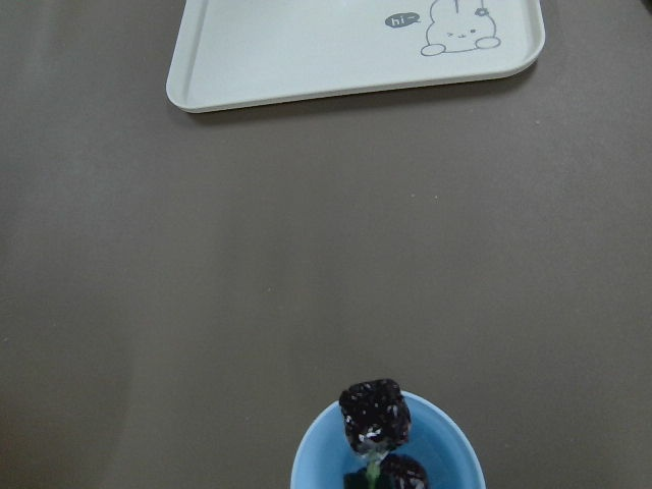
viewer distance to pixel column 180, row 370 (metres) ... 0.31
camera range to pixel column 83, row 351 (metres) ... 0.34
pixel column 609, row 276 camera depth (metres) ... 0.28
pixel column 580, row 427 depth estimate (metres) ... 0.25
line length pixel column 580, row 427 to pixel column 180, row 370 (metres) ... 0.24
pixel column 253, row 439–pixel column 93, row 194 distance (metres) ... 0.25
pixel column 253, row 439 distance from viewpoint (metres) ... 0.29
